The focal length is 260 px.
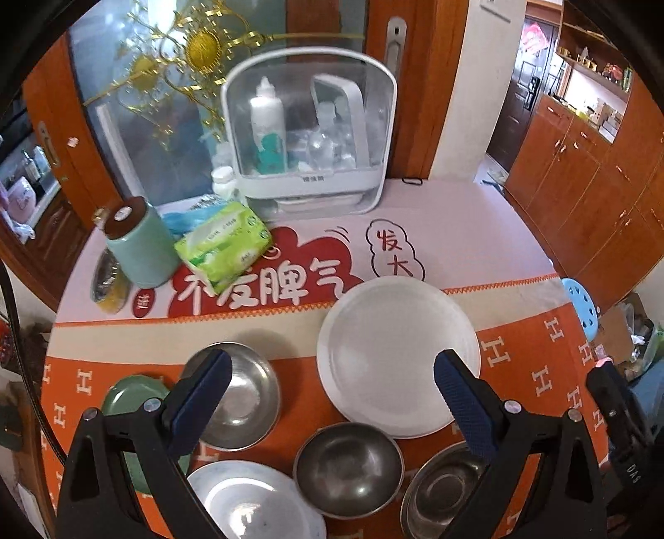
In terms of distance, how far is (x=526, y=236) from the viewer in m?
0.475

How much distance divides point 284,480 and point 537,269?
59.2 centimetres

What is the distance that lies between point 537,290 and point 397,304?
12.58 inches

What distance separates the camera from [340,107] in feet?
1.030

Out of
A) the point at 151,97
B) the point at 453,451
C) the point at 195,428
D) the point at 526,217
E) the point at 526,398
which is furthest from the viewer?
the point at 526,217

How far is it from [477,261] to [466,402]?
0.422 meters

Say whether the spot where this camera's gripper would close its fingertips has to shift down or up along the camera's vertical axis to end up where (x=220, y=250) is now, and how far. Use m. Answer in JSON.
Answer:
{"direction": "up", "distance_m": 0.080}

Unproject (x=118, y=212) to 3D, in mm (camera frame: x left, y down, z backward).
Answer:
(338, -111, -291)

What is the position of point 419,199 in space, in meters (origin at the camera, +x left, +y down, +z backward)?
(-0.198, -0.182, -0.520)

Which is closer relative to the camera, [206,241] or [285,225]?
[206,241]

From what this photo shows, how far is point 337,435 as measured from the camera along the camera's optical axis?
0.225 metres

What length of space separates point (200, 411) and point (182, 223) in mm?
402

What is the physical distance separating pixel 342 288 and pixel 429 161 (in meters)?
0.398

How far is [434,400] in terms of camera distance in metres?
0.290

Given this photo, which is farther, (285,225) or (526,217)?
(526,217)

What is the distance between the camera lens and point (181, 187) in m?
0.516

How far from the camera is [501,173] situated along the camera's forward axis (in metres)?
2.049

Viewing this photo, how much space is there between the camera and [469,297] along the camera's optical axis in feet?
1.246

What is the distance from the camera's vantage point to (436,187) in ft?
1.804

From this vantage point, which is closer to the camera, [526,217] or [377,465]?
[377,465]

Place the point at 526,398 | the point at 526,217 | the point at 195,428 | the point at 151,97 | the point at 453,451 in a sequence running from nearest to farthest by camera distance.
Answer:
the point at 195,428 < the point at 453,451 < the point at 526,398 < the point at 151,97 < the point at 526,217

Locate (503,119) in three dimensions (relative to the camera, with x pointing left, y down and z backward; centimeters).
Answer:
(-190.4, -177.9, -188.8)

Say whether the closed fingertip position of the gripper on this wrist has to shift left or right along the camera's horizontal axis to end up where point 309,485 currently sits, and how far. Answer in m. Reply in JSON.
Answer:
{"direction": "left", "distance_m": 0.021}

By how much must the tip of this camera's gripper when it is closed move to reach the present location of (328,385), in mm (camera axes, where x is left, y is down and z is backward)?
(1, 90, -159)

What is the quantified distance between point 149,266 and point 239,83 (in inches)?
12.22

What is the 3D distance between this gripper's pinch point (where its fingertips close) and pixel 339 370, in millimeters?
194

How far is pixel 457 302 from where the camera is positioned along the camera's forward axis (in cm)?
37.3
